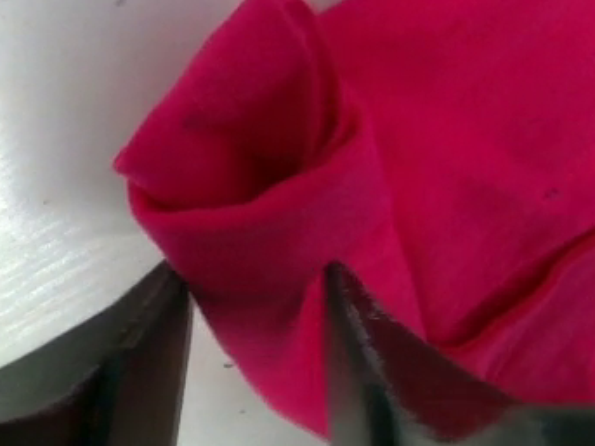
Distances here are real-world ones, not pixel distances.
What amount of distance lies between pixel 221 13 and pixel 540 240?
12.1cm

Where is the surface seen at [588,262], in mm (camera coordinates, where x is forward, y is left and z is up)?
(215, -91, -12)

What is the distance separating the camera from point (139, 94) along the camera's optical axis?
138 millimetres

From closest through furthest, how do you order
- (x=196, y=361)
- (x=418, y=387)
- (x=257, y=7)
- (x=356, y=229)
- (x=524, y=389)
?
(x=418, y=387) → (x=257, y=7) → (x=356, y=229) → (x=196, y=361) → (x=524, y=389)

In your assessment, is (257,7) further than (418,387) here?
Yes

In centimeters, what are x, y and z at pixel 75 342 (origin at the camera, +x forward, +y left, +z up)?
(9.4, 3.1, -1.7)

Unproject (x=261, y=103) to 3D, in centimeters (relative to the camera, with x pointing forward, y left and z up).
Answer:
(13.8, 0.8, 2.5)

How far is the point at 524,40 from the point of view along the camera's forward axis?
0.158 meters

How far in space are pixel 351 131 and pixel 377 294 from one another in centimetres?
5.3

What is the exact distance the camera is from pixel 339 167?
0.467 feet

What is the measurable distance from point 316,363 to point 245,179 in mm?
54

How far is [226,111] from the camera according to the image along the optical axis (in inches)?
5.38

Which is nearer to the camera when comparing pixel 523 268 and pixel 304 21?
pixel 304 21

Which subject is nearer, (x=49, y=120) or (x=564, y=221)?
(x=49, y=120)

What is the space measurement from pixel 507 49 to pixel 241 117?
2.62 inches

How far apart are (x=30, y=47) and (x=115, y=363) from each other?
0.227ft

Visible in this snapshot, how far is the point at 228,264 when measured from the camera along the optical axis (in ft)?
0.467

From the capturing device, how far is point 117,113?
0.139 m

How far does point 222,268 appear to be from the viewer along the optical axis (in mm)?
142

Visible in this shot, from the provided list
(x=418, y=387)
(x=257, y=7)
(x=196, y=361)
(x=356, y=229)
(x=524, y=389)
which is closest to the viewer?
(x=418, y=387)

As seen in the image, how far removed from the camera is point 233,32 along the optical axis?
132 mm

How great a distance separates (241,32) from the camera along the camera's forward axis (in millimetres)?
131

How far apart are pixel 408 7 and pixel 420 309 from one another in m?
0.090
